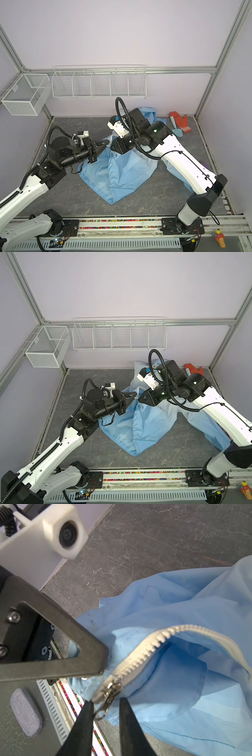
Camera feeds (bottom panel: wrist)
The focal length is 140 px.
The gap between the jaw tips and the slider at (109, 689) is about 2.0 centimetres.
